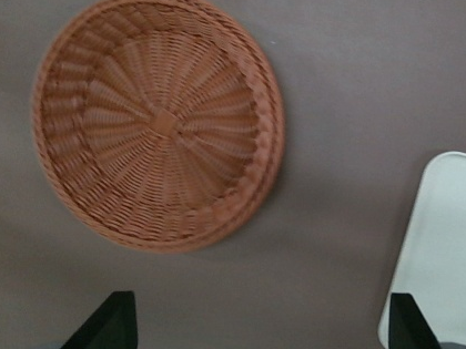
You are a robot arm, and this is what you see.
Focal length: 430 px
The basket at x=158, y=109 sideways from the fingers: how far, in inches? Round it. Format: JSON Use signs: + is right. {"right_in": -6}
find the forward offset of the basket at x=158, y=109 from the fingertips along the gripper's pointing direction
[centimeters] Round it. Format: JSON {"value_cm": 36}
